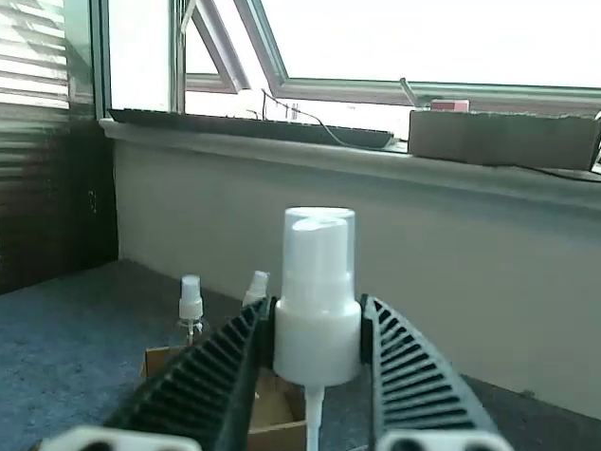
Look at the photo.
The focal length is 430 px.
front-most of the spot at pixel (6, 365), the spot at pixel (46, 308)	The spot at pixel (6, 365)
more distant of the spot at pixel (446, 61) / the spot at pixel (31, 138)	The spot at pixel (446, 61)
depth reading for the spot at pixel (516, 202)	18 in
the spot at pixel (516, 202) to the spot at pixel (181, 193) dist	20 in
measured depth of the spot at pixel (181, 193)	28 in
